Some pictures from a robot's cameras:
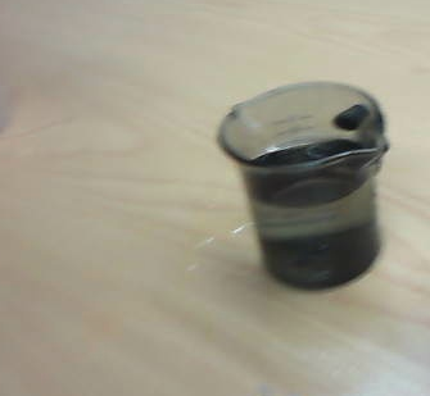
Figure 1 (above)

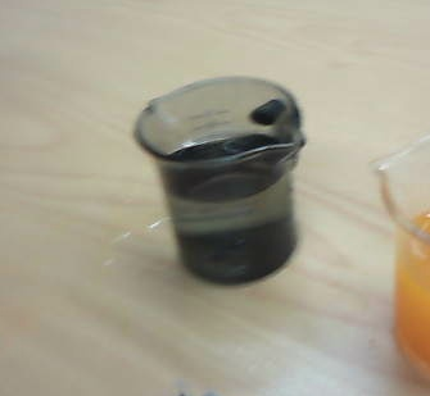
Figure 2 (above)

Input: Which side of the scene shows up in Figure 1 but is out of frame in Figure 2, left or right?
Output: left
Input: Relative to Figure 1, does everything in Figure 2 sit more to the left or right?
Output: left
